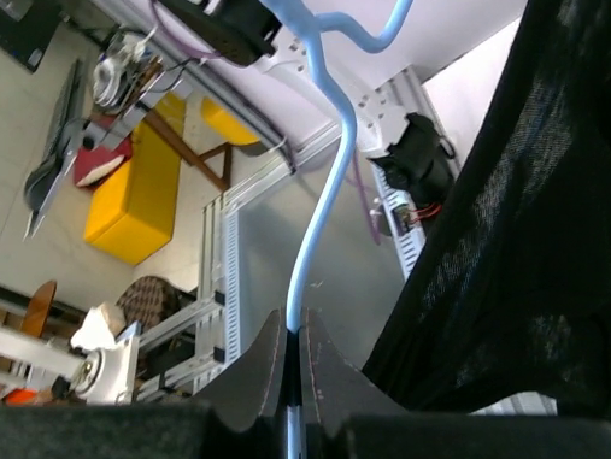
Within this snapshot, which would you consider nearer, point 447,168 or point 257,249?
point 447,168

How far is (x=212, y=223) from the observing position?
1.107 meters

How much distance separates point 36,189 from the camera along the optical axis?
732 millimetres

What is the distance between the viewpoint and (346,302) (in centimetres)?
72.9

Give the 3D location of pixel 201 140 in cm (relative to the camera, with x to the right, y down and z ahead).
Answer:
(-70.2, -59.9, 321.1)

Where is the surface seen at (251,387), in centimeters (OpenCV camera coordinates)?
(-1.0, 2.8, 8.1)

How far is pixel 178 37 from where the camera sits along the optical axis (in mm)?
798

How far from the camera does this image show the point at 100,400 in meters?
0.913

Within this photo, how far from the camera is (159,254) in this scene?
2980 millimetres

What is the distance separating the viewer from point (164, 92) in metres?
0.845

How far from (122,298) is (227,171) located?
1.429 m

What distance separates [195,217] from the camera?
9.439 feet

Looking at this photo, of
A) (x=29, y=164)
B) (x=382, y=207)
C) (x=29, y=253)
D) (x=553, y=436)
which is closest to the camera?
(x=553, y=436)

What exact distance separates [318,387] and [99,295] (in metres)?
3.048

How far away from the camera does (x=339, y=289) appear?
0.753 metres

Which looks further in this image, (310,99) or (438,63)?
(438,63)

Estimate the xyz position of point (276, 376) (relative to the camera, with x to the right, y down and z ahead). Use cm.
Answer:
(-0.5, 2.8, 8.7)

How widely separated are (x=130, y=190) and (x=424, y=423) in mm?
3077

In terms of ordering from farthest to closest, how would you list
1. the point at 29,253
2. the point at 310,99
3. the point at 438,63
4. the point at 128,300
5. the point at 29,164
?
1. the point at 29,164
2. the point at 29,253
3. the point at 128,300
4. the point at 438,63
5. the point at 310,99

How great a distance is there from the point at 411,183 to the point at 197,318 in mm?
547

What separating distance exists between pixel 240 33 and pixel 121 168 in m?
2.869

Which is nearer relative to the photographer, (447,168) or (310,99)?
(310,99)

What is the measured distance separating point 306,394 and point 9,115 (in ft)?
11.134
